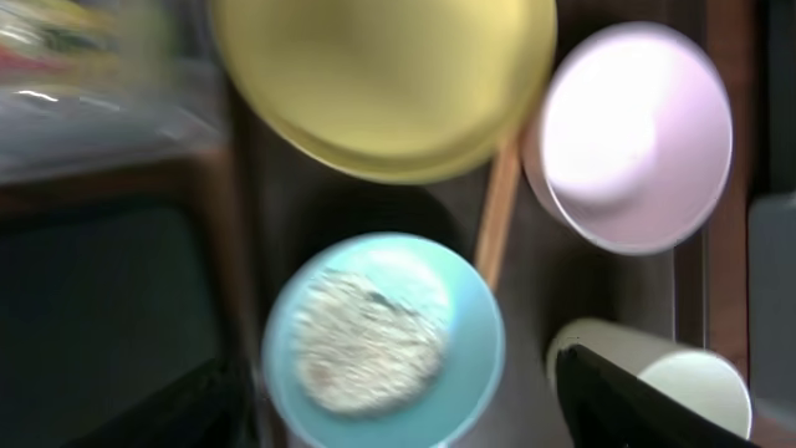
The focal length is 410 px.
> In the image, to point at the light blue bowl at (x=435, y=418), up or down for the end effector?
Down
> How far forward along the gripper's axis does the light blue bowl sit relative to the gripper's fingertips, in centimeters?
Approximately 9.0 cm
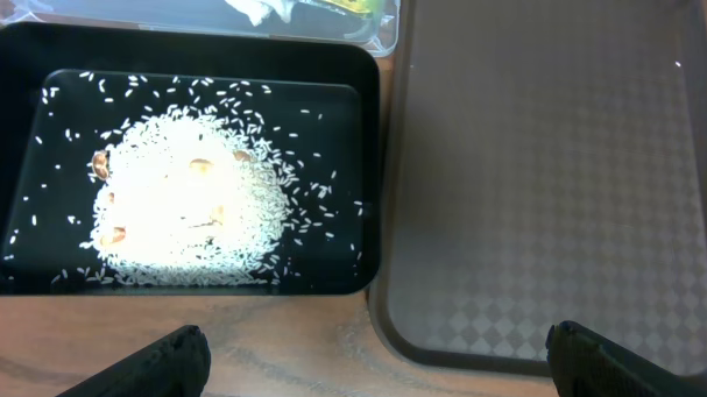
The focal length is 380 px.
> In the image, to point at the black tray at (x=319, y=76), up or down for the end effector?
Up
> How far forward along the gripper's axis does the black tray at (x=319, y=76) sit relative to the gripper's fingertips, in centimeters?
Approximately 26.2 cm
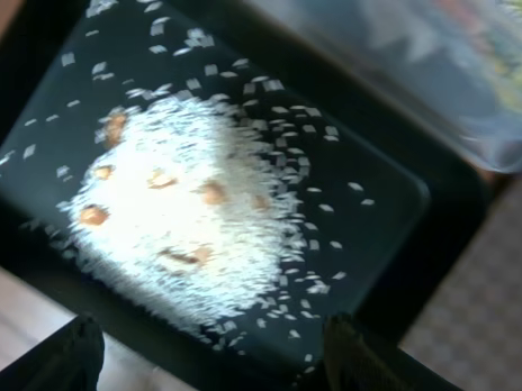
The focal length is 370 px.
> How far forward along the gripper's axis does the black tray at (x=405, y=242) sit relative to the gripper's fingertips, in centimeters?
Approximately 13.3 cm
